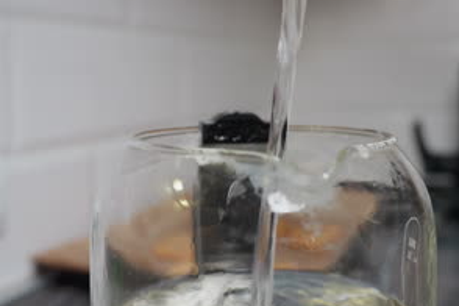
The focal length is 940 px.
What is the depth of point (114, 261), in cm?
76.5
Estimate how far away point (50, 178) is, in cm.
117.6
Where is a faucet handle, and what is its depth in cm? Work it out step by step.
Position in the image: (433, 158)
Edges: (414, 120), (451, 172)
Size in pixels = √((451 − 414)² + (172 − 120)²) = 64 px
Real size ≈ 11.4 cm
Distance = focal length × real size / size in pixels = 940 × 11.4 / 64 = 167.4 cm
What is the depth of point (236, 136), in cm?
78.1
